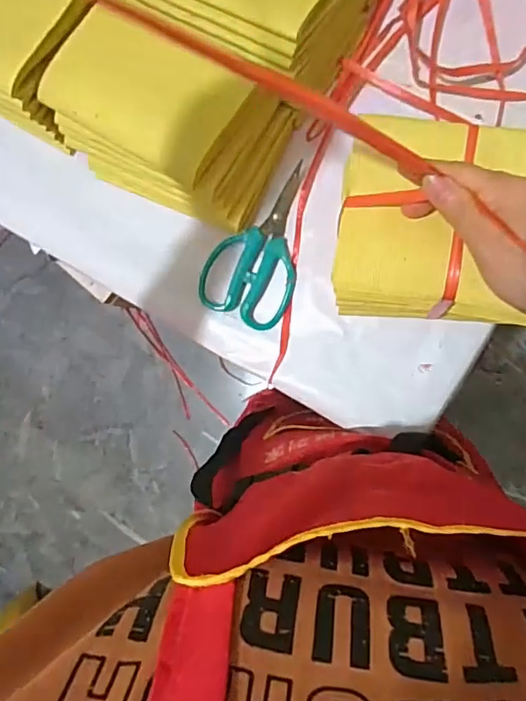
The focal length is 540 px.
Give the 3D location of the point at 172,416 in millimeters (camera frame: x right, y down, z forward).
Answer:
(-233, 170, 1437)

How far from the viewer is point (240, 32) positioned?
0.421 meters

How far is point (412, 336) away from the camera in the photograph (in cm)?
48.1

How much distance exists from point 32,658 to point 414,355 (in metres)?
0.366

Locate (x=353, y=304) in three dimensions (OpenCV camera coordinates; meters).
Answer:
(0.072, -0.037, 0.422)

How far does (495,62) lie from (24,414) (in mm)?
1430

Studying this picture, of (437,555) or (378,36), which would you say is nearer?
(437,555)

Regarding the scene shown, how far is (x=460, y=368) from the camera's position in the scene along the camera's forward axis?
0.470 metres

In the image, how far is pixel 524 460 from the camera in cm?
129.5

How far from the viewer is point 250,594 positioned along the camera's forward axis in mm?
214

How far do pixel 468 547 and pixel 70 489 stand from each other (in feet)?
4.638

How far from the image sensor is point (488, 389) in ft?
4.357

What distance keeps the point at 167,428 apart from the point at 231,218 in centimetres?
104.1

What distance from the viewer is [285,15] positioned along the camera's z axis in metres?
0.401

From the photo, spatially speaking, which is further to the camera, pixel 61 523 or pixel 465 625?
pixel 61 523

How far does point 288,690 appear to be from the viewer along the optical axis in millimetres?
186

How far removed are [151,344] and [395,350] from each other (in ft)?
3.415

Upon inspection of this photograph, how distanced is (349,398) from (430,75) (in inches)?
11.86

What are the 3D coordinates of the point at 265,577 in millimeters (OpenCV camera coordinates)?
(2, 91, 222)

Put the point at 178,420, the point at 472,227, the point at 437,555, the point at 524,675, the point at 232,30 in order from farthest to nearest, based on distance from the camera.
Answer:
the point at 178,420 → the point at 232,30 → the point at 472,227 → the point at 437,555 → the point at 524,675

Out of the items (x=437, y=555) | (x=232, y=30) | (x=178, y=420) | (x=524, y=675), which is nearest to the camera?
(x=524, y=675)

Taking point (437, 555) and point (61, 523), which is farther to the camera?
point (61, 523)

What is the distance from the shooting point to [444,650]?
0.198 metres
